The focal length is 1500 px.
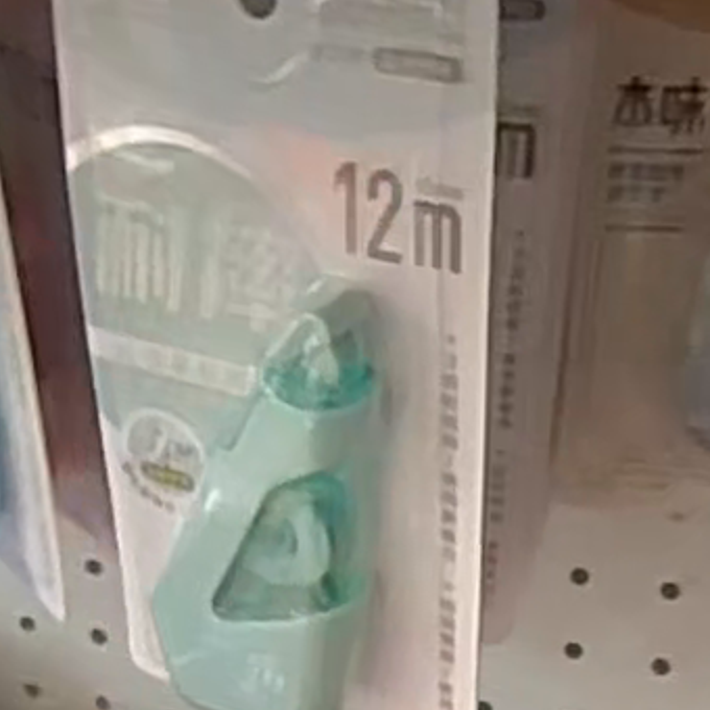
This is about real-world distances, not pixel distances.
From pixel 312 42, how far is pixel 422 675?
0.12 meters

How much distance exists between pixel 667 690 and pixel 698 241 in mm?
148

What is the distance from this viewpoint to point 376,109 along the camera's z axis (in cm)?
23.3

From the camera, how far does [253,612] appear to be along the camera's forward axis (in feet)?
0.90

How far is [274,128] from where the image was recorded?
0.25 metres

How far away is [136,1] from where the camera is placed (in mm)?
251

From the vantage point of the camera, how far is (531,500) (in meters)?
0.33

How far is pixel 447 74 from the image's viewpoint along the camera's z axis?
0.22 m

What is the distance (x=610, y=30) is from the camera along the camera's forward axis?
310 millimetres

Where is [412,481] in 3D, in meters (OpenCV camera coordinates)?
(0.010, 0.022, 0.258)

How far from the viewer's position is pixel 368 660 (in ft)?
0.92

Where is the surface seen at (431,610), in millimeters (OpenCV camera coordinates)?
(14, 46, 269)

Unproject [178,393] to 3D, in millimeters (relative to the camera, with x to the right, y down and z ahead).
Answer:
(-33, 7, 279)

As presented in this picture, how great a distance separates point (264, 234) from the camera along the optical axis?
0.26 meters

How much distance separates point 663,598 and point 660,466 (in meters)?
0.07

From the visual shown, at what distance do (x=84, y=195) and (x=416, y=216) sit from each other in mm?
69
